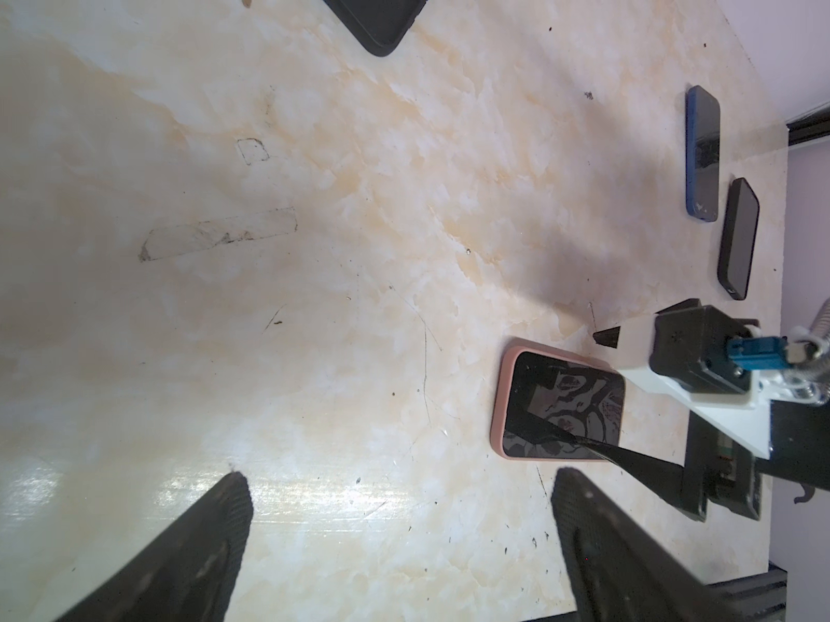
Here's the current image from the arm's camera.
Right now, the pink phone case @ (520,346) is 185 mm from the gripper tips.
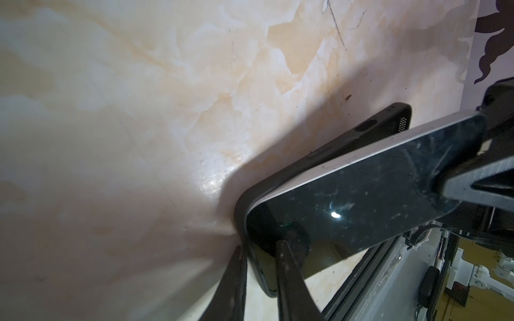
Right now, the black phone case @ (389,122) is 118 mm from the gripper tips.
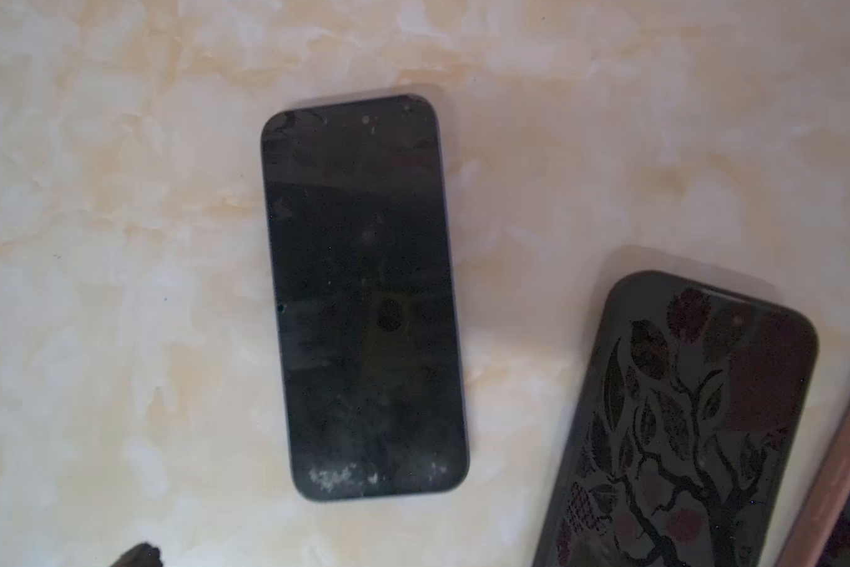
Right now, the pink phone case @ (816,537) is 182 mm from the gripper tips.
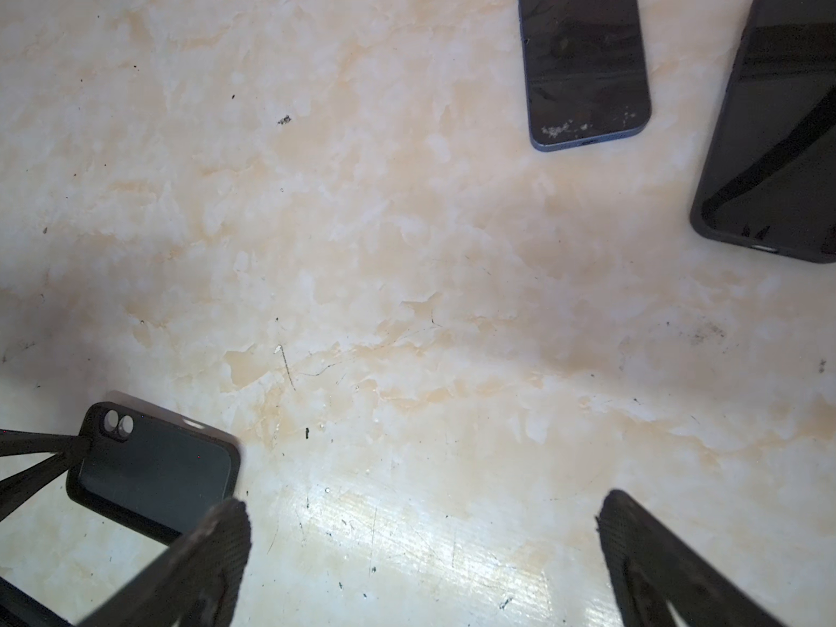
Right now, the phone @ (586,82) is 252 mm from the gripper tips.
